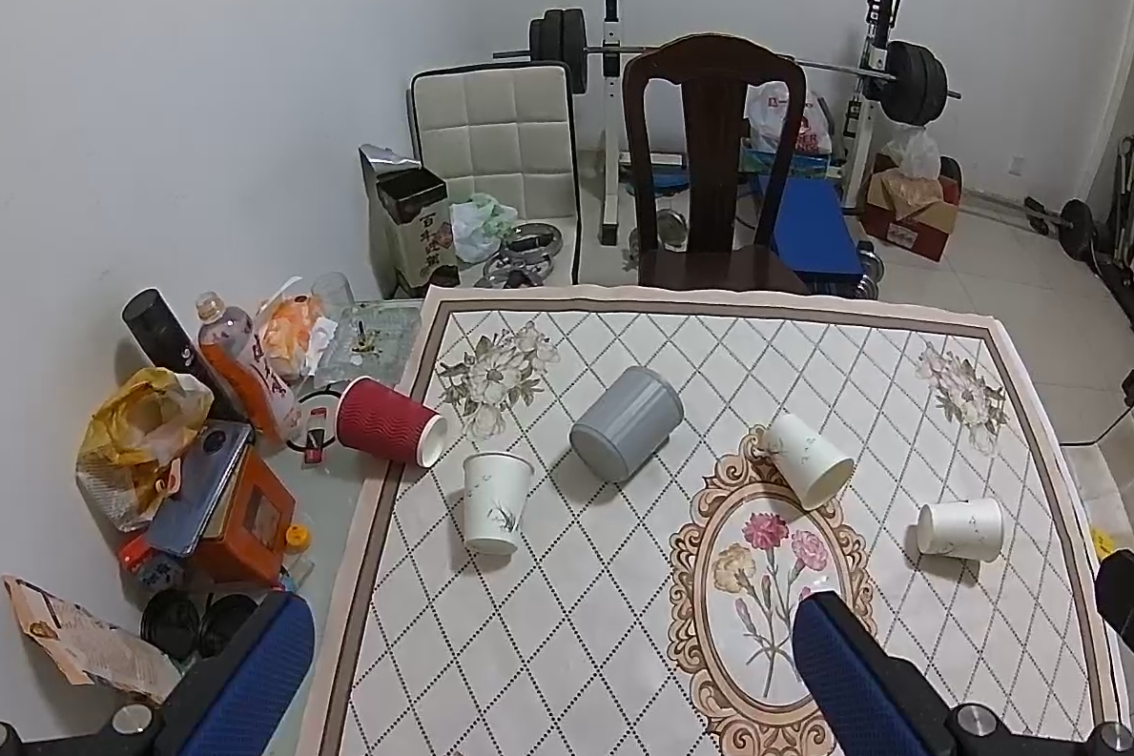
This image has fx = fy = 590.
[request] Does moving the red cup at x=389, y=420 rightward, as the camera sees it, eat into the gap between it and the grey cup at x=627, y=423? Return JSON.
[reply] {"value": "yes"}
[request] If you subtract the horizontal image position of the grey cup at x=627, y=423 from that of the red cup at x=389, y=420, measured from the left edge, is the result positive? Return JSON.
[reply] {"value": "no"}
